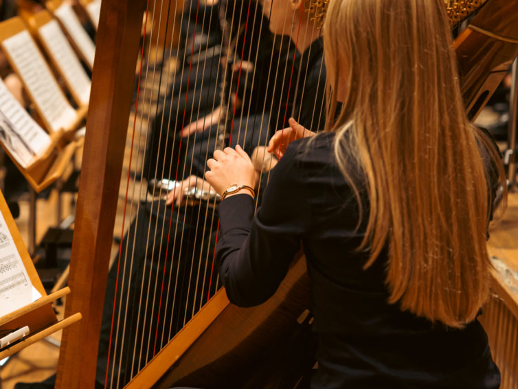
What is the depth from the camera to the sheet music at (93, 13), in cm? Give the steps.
Edges: (97, 1), (95, 29)
Real span parallel to the image plane ≈ 21.3 cm
Apparent span = √((97 - 95)² + (29 - 1)²) = 28 px
Focal length ≈ 610 px
Depth = focal length × real span / apparent span = 610 × 21.3 / 28 = 464.0 cm
